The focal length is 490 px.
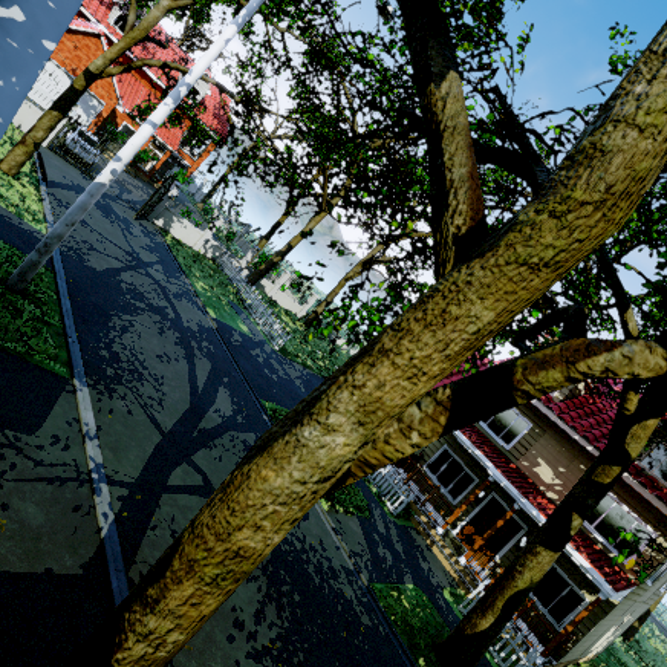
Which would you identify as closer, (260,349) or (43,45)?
(43,45)

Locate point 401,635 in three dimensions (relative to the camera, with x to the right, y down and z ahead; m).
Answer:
(1.50, 6.65, 11.36)

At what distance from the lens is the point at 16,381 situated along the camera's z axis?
811 cm

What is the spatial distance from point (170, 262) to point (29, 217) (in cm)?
874

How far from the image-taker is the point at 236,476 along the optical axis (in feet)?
10.5

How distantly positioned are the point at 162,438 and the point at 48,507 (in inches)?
142

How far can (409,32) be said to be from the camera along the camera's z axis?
3.84 meters

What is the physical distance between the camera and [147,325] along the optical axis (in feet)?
47.5

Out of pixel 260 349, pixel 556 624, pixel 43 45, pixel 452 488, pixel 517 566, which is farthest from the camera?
pixel 260 349

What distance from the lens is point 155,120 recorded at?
31.3 ft

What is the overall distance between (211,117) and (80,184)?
20284mm

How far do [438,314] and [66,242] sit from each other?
1520 cm

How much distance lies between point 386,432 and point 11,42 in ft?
10.7

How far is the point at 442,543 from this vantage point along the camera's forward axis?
1751 cm

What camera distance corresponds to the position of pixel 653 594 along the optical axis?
64.9 feet

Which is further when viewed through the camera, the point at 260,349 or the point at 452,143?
the point at 260,349

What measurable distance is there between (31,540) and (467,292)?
6.23m

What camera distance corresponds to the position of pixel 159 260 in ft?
70.1

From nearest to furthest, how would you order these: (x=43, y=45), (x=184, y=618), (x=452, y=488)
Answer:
1. (x=43, y=45)
2. (x=184, y=618)
3. (x=452, y=488)

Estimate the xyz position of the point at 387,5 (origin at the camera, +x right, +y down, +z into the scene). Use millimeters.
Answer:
(1206, -7321, 10462)

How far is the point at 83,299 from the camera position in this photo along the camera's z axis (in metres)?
12.6

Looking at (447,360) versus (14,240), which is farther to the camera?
(14,240)

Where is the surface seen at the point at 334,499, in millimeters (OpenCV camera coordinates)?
(9, 4795, 14663)
